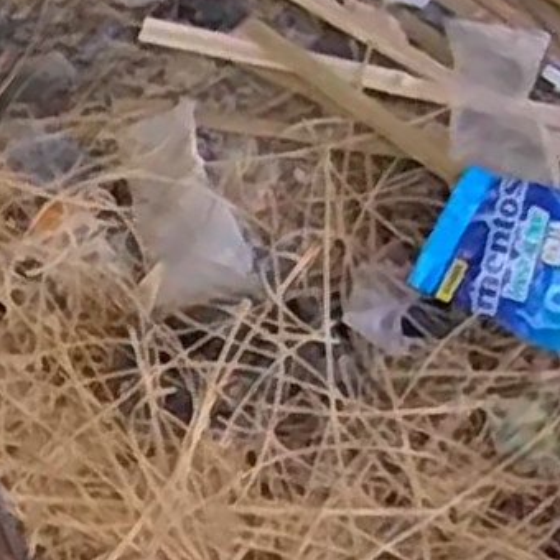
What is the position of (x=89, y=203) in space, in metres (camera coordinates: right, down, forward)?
(-0.178, -0.072, 1.105)

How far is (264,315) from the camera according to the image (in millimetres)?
1028

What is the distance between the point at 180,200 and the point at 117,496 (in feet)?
1.161

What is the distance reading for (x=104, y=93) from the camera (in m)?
1.255

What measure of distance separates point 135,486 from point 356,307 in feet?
1.082

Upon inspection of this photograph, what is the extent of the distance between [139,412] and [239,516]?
10.8 centimetres

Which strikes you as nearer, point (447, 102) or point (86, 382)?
point (86, 382)

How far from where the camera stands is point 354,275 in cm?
111.3

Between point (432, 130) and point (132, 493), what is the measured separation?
56.6 centimetres

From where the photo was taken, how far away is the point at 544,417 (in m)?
1.054

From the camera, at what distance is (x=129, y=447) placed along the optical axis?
2.839 ft

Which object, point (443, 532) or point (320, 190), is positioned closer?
point (443, 532)

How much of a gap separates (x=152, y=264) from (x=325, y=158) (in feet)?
0.698

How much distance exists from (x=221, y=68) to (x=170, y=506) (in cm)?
59.2

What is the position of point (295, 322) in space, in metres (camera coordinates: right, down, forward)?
(0.013, 0.036, 1.024)

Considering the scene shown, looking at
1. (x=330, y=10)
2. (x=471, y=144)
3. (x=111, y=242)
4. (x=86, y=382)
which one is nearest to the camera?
(x=86, y=382)

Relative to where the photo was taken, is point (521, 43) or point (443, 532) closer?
point (443, 532)

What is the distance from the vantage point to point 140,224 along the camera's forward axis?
114.2cm

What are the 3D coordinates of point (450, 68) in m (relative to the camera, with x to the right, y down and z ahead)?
(0.177, -0.222, 1.272)

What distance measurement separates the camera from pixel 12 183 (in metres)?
1.092

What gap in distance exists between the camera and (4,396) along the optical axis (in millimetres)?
849

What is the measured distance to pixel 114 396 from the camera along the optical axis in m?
0.905

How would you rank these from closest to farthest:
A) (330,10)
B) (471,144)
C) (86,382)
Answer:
(86,382) → (471,144) → (330,10)
